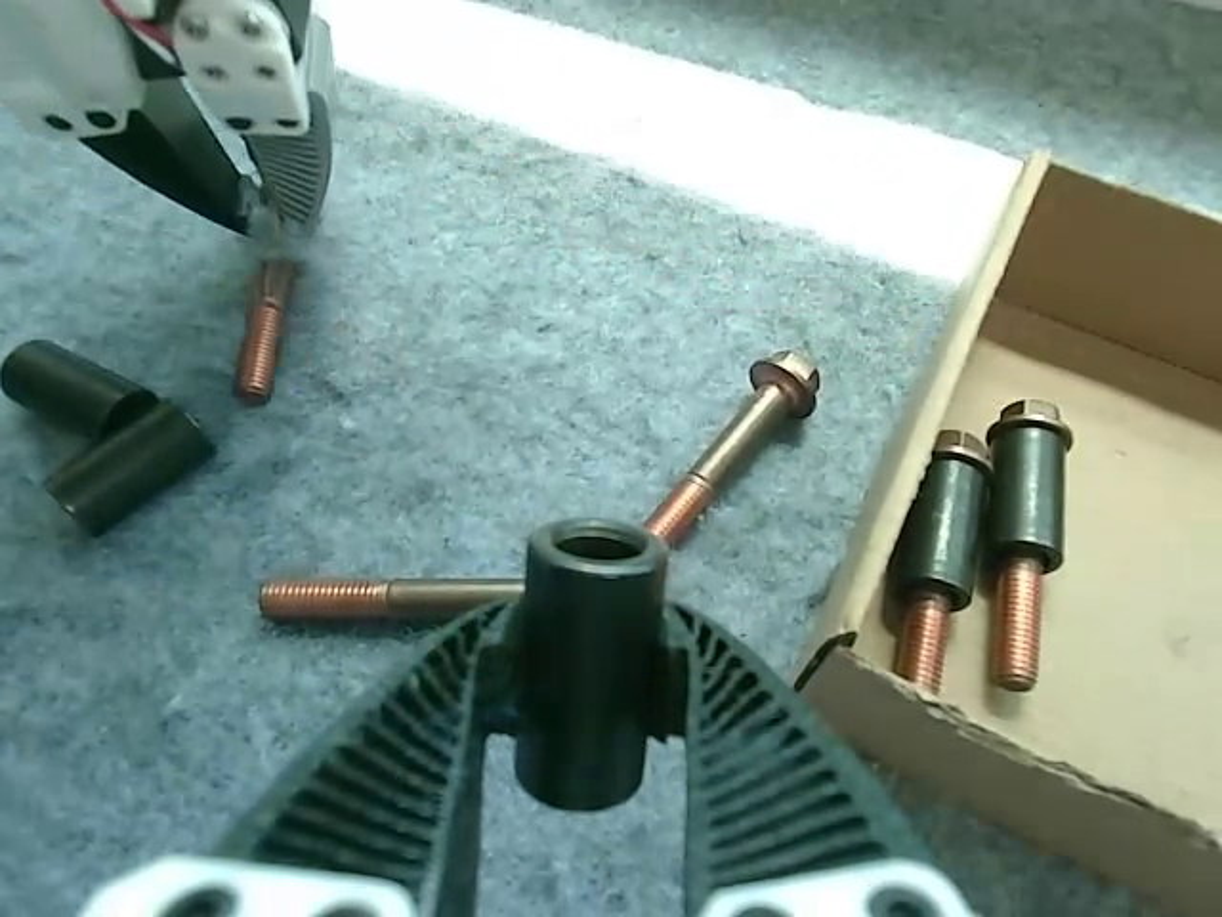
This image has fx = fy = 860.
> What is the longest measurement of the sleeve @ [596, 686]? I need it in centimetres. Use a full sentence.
The length of the sleeve @ [596, 686] is about 4.1 cm.
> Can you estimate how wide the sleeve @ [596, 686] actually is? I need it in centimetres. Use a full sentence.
To fit around the sleeve @ [596, 686], the fingers should spread 2.2 cm.
